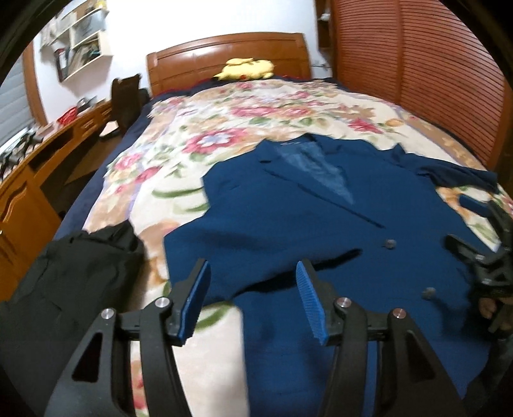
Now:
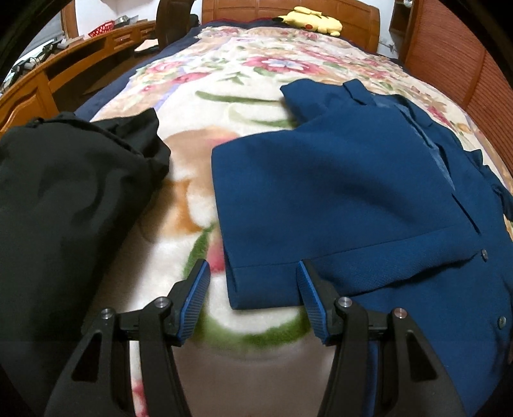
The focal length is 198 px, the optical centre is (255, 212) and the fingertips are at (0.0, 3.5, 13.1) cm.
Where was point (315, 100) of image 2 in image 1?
[225, 180]
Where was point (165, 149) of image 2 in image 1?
[140, 243]
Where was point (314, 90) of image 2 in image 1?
[222, 174]
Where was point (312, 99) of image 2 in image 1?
[222, 181]
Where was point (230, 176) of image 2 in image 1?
[175, 251]
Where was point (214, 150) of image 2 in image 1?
[165, 238]
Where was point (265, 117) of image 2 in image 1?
[195, 205]
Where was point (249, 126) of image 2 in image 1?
[185, 215]
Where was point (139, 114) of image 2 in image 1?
[122, 223]
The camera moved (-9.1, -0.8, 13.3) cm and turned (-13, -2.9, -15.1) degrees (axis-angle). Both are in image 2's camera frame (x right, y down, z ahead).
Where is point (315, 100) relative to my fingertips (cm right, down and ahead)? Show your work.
Same point in image 1: (225, 180)
Lens distortion: too large to triangulate
Estimated depth ≈ 19.5 cm
Right of the camera ≈ 7.0 cm
Down from the camera ≈ -13.1 cm
Offset = (right, down, depth) - fingertips = (7.0, -13.1, 19.5) - (0.0, 3.5, 13.1) = (7.0, -16.6, 6.4) cm
Between the fingers? no
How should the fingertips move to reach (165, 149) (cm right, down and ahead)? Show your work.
Same point in image 1: (140, 243)
Lens distortion: too large to triangulate
Estimated depth ≈ 15.1 cm
Right of the camera ≈ -7.7 cm
Down from the camera ≈ -5.4 cm
Offset = (right, down, depth) - fingertips = (-7.7, -5.4, 15.1) - (0.0, 3.5, 13.1) = (-7.7, -8.9, 2.0) cm
Between the fingers? no
